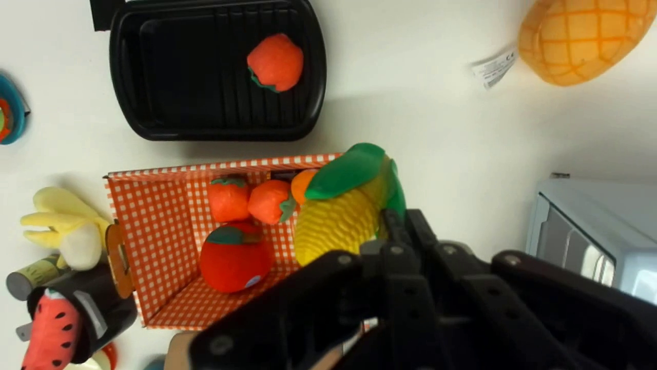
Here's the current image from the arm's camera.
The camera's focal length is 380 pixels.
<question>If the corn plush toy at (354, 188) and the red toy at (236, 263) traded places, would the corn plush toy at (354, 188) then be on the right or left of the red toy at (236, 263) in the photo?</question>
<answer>left</answer>
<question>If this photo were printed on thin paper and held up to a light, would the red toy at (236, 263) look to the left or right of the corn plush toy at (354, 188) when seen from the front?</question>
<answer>left</answer>
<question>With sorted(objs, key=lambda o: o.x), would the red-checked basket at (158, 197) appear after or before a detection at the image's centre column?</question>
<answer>before</answer>
